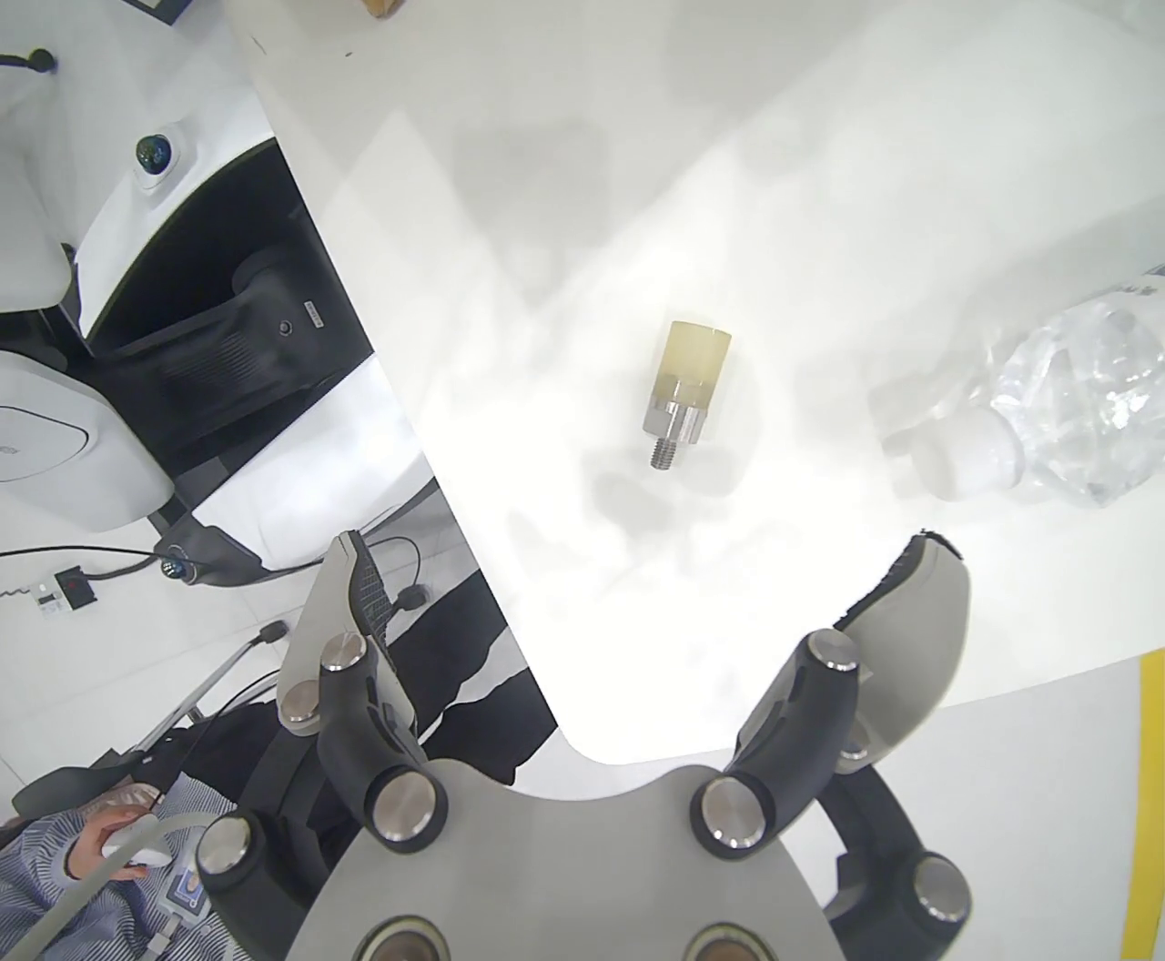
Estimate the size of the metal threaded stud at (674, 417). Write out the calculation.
Real size ≈ 6.5 cm
Endpoints: (659, 469), (703, 325)
Size in pixels = √((703 - 659)² + (469 - 325)²) = 151 px
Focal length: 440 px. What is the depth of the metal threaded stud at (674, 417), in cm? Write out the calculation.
Depth = focal length × real size / size in pixels = 440 × 6.5 / 151 = 18.9 cm
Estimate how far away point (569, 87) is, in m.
0.180
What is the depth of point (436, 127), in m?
0.195
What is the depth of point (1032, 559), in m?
0.188
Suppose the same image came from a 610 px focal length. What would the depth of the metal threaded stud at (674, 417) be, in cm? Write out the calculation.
Depth = focal length × real size / size in pixels = 610 × 6.5 / 151 = 26.3 cm
